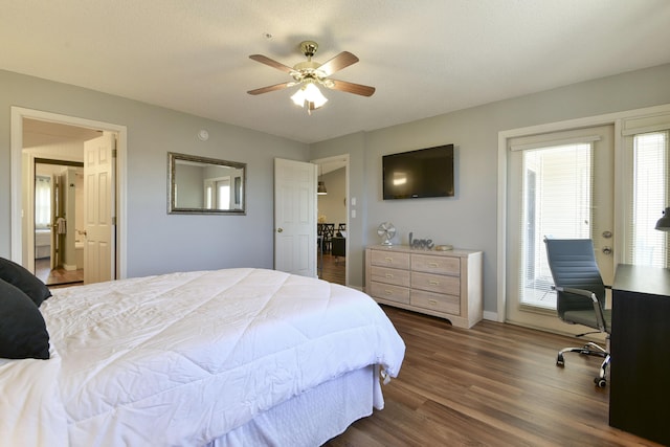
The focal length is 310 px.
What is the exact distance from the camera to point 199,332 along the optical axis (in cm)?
121

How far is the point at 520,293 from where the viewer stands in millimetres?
3344

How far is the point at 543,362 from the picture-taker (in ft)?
8.12

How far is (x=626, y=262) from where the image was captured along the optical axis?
2.71 m

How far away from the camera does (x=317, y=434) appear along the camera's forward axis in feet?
4.91

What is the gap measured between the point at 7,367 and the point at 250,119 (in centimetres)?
365

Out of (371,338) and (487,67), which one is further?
(487,67)

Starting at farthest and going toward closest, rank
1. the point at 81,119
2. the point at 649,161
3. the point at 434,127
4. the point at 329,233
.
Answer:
the point at 329,233, the point at 434,127, the point at 81,119, the point at 649,161

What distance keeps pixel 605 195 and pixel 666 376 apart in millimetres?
1837

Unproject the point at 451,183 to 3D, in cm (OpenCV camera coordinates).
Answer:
(140, -48, 370)

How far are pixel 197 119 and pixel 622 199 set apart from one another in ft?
15.0

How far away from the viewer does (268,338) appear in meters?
1.27

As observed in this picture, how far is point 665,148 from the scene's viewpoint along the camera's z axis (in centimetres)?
256

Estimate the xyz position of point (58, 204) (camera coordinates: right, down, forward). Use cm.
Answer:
(-566, -38, 632)

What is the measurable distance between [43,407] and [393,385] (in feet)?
6.16

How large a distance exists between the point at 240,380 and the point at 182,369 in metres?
0.21

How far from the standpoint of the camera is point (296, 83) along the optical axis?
2354mm

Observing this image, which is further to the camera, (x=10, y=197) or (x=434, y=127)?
(x=434, y=127)

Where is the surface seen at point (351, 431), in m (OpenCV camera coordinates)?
(0.09, 1.13, 1.67)

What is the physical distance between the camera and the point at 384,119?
405 cm

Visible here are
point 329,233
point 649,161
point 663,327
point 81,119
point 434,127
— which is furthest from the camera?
point 329,233

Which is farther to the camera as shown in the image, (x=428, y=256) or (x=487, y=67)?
(x=428, y=256)

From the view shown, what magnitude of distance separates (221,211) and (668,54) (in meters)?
4.64
